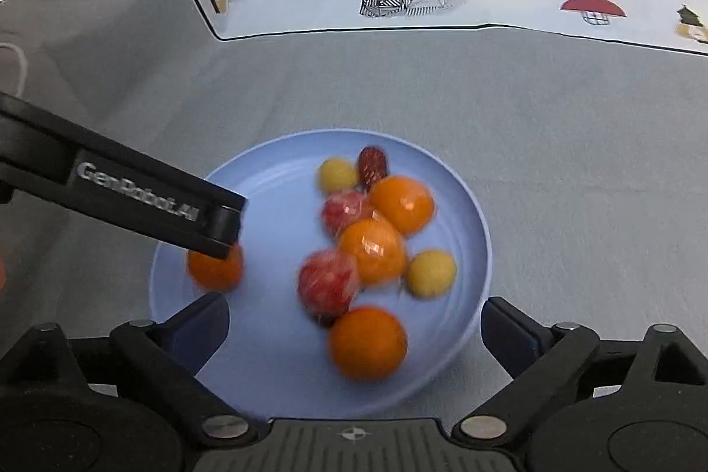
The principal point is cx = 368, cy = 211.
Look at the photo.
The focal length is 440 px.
Input: Along the camera axes (x right, y down, z forward), how far is the oranges from the camera in each direction? Give signed values in inches.
Output: (0.4, 1.0, 8.8)
